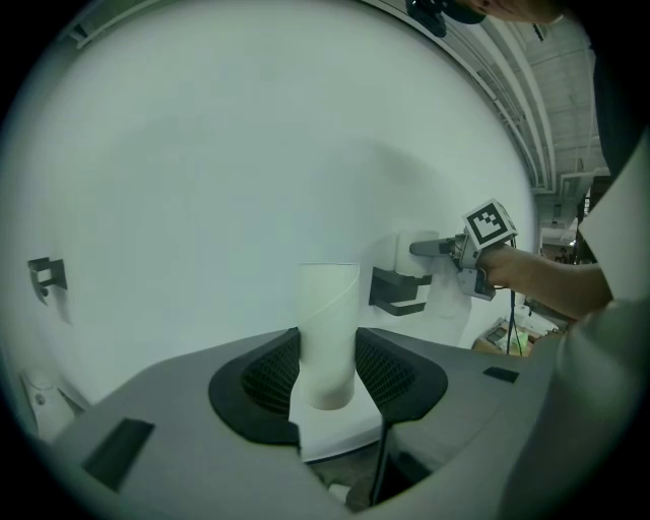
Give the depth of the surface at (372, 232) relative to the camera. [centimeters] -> 34 centimeters
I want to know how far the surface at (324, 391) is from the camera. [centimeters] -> 9 centimeters
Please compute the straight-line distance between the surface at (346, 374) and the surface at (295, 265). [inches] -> 9 inches
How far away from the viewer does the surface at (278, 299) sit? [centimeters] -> 30 centimeters
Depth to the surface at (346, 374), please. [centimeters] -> 9 centimeters
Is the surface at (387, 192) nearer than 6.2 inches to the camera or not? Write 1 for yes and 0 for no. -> 0
